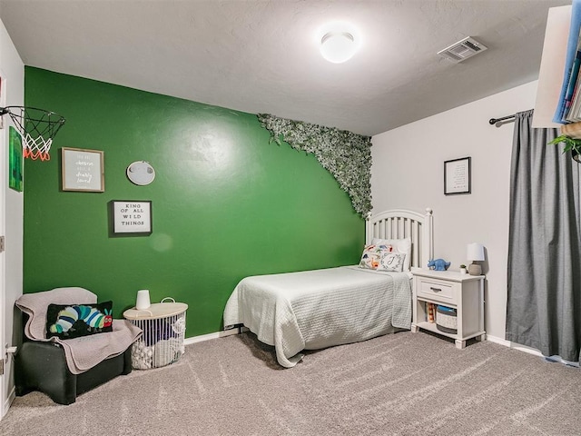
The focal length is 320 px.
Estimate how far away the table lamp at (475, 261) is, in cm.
305.1
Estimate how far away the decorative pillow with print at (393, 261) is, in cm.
358.0
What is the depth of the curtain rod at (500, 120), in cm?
297.6
